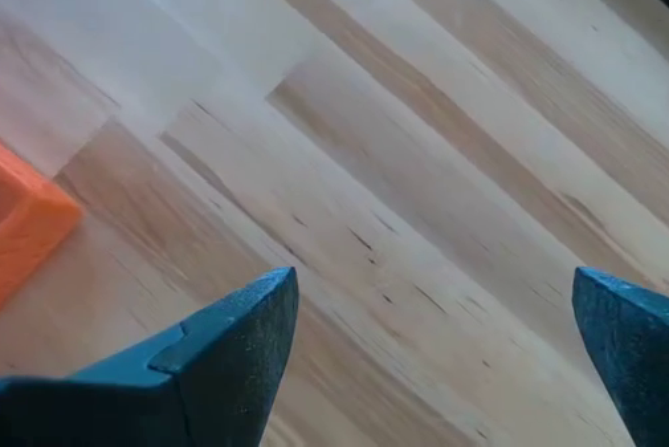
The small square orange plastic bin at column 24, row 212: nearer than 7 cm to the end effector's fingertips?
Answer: Nope.
